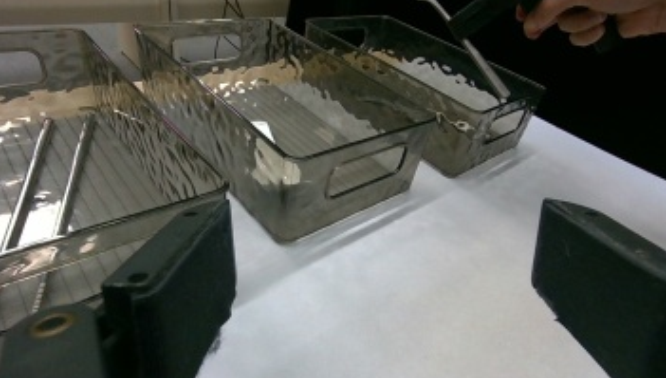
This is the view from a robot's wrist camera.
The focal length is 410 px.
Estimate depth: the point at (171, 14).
155.6 cm, roughly.
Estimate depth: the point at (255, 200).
31.0 cm, roughly.
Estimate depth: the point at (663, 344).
6.3 cm, roughly.
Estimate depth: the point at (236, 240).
30.2 cm, roughly.
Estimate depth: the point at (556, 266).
8.9 cm, roughly.
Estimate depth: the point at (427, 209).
36.9 cm, roughly.
